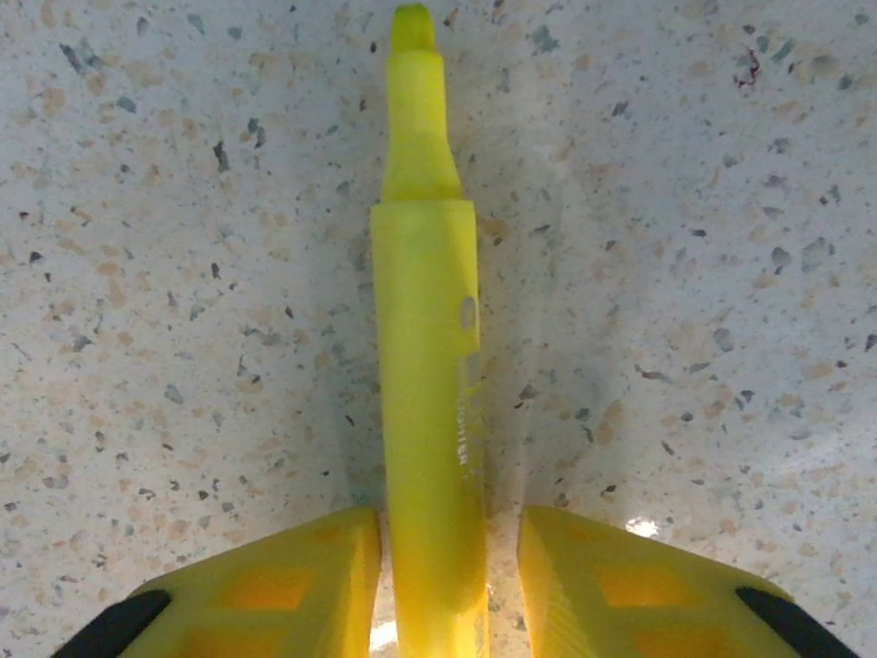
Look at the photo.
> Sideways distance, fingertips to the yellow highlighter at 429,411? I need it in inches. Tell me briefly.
For the yellow highlighter at 429,411: 0.1 in left.
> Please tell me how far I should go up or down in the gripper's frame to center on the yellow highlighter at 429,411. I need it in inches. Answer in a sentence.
You need 1.2 in up.
